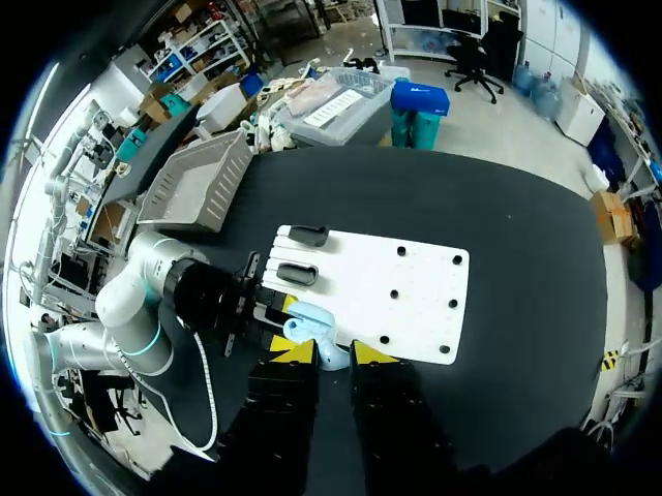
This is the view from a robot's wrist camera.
The surface at (x=197, y=177) sits fifty-one centimetres from the camera.
The surface at (x=372, y=182) sits thirty-five centimetres from the camera.
The surface at (x=377, y=81) sits fifty-five centimetres from the camera.
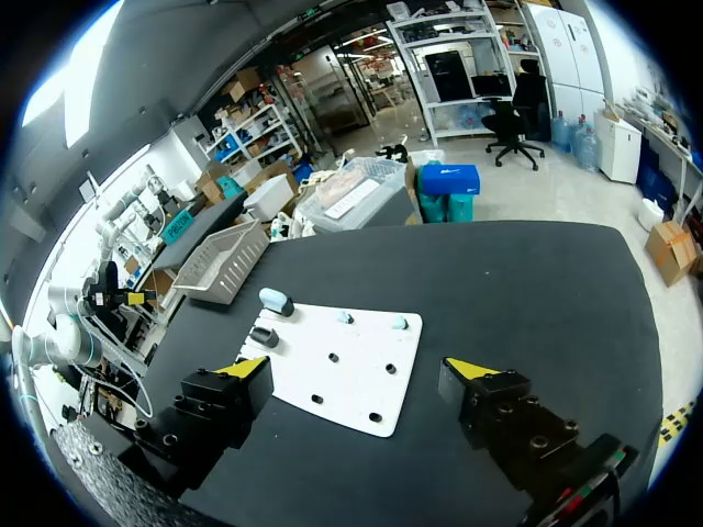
The surface at (x=394, y=322) sits twenty-nine centimetres from the camera.
The surface at (x=247, y=356) sits thirty-six centimetres from the camera.
The surface at (x=246, y=424) sits seven centimetres from the camera.
